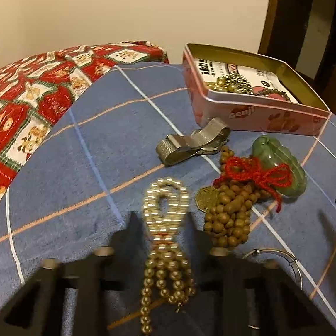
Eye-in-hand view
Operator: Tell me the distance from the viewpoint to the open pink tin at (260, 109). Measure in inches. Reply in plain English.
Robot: From where the picture was taken, the open pink tin at (260, 109) is about 6.5 inches away.
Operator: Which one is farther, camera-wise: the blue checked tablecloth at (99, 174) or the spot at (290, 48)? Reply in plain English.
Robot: For the blue checked tablecloth at (99, 174) versus the spot at (290, 48), the deeper object is the spot at (290, 48).
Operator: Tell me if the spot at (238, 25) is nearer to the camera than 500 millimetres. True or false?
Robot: False.
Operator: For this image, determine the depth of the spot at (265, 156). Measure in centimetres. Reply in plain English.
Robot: Relative to the camera, the spot at (265, 156) sits at a depth of 13.0 centimetres.
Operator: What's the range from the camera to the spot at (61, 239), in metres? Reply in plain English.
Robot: Relative to the camera, the spot at (61, 239) sits at a depth of 0.104 metres.
